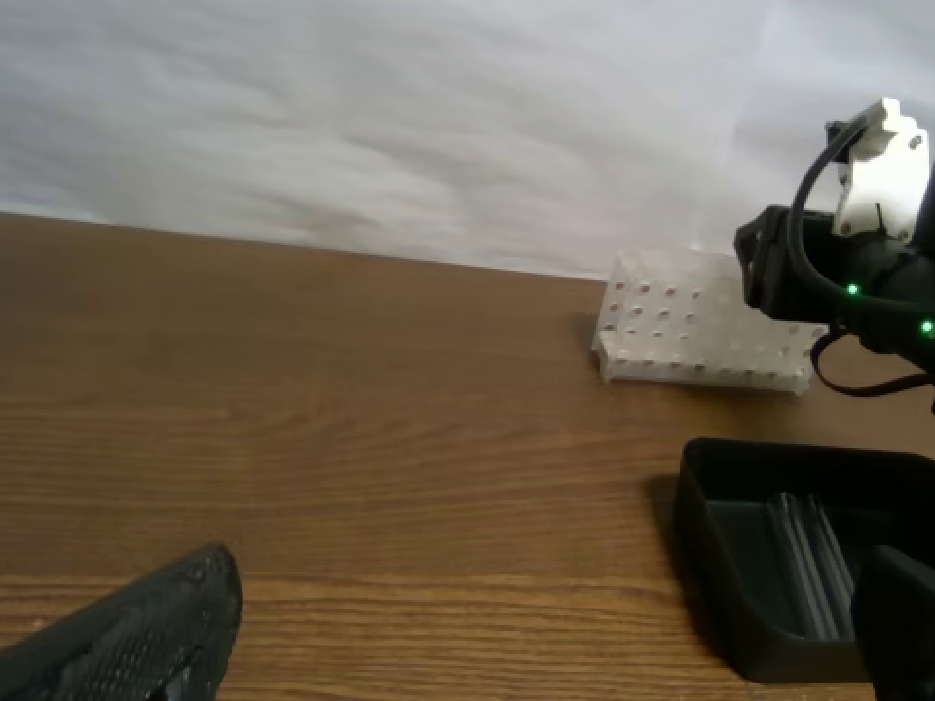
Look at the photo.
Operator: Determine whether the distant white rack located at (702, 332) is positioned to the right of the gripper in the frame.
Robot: yes
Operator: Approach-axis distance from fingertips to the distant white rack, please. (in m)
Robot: ~0.392 meters
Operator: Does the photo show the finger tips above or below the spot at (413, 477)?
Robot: below
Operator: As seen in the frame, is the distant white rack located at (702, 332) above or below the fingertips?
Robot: above
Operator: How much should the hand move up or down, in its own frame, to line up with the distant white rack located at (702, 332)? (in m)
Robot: down 0.136 meters
